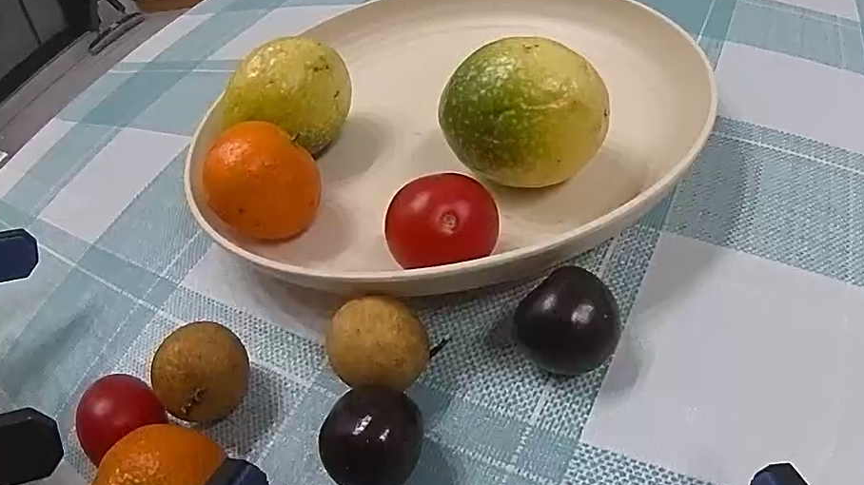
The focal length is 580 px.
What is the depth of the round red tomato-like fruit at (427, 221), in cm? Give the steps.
Real size ≈ 3.0 cm
Opposite edges: (385, 228), (496, 210)
Size in the image = √((496 - 385)² + (228 - 210)²) = 112 px
Depth = focal length · real size / size in the image = 580 · 3.0 / 112 = 15.5 cm
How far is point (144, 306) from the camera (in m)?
0.18
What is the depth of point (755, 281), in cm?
16.3
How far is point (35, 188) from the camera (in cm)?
25.6
